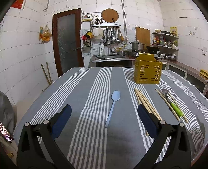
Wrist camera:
The distance from the camera to the yellow slotted utensil holder located at (148, 72) is 380 mm.
Measured point to point, the pale blue spoon located at (112, 107) and the spot at pixel (90, 37) are 1462 mm apart.
The distance from the camera to the pale blue spoon located at (112, 107) is 264 mm.
